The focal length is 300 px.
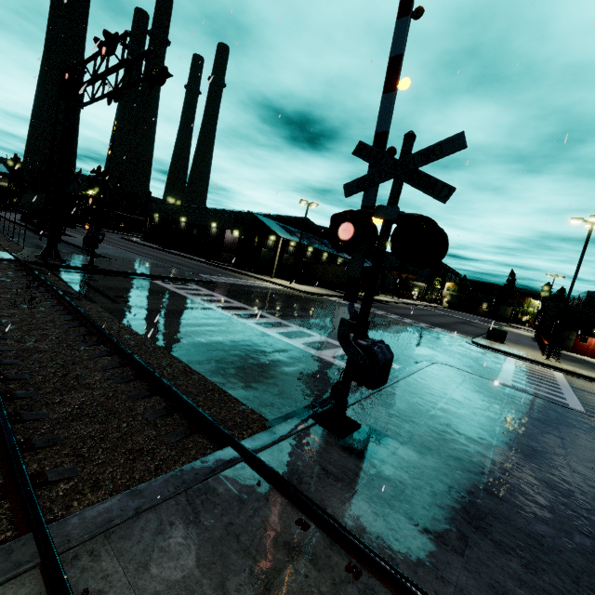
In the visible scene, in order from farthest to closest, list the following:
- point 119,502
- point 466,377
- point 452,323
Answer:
1. point 452,323
2. point 466,377
3. point 119,502

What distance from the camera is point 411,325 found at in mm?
25000

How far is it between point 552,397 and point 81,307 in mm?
17771

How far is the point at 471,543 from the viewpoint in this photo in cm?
345

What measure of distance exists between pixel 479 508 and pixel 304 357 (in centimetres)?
623

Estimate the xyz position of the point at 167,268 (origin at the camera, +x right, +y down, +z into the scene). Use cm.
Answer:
(-1028, -232, 2358)

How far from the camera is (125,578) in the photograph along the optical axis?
233 cm

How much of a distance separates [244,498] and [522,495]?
4321 millimetres

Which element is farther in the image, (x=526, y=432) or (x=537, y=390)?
(x=537, y=390)

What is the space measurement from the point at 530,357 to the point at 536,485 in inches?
774

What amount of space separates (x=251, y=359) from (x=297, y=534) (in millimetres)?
5655

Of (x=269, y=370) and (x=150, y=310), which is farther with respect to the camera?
(x=150, y=310)

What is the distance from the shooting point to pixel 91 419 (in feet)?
13.9

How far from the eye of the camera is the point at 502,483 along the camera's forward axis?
4.78 metres

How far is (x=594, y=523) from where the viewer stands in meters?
4.31

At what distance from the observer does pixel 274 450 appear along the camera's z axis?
4301 millimetres

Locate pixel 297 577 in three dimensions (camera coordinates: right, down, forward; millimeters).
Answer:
(4, 2481, 2633)

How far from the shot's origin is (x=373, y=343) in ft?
16.0

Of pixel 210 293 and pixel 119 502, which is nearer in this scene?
pixel 119 502

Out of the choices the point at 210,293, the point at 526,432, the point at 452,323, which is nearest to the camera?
the point at 526,432

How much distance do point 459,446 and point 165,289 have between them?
1484 cm

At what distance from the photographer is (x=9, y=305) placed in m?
8.10

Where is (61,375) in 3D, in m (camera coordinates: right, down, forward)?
(-4.14, 1.36, 5.23)
